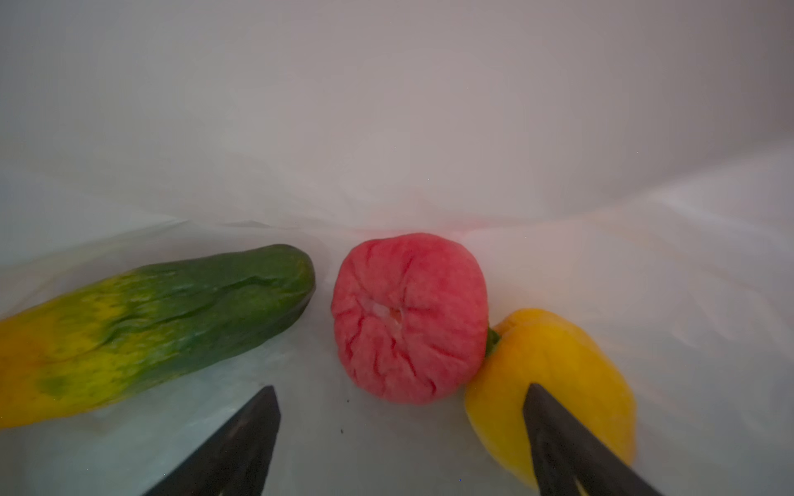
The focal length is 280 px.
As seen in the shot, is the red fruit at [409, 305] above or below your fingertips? above
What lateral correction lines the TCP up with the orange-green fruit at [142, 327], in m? 0.092 m to the left
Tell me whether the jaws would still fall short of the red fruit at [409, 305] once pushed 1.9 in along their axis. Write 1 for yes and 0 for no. 0
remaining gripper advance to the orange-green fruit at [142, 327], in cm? 1.3 cm
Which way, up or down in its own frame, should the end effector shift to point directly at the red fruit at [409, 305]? up
